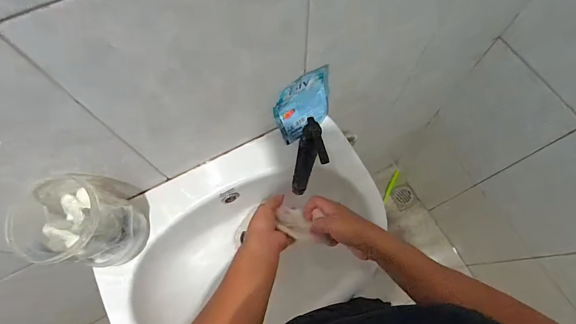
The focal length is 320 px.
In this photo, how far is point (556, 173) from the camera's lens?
74.6 cm

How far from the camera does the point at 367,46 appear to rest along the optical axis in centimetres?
107.8

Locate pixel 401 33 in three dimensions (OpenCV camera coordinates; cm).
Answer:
(34.1, -38.8, 94.9)

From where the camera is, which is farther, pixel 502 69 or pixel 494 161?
pixel 494 161

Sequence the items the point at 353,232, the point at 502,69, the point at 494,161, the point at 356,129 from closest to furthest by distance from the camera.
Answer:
the point at 353,232 → the point at 502,69 → the point at 494,161 → the point at 356,129

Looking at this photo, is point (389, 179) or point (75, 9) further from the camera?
point (389, 179)

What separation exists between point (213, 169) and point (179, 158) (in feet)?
0.292

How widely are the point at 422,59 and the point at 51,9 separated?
3.091 ft

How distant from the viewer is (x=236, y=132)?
0.488 meters

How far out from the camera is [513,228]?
964mm

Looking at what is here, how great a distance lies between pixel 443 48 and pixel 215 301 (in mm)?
871

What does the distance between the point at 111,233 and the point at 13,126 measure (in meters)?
0.157

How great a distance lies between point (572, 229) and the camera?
0.780 metres

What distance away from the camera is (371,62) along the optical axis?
3.618ft

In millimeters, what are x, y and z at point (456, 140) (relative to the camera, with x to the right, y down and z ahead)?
(526, -66, 985)

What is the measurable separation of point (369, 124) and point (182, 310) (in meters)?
0.953

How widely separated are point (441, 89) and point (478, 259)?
2.177 feet

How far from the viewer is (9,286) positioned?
1175mm

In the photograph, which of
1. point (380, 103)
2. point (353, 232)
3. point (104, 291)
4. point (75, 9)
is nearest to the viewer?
point (75, 9)

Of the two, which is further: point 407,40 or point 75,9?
point 407,40

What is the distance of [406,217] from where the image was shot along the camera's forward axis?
1347mm

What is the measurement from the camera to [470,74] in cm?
83.9

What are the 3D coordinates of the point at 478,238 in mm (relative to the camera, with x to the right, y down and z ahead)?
(676, 270, 1117)
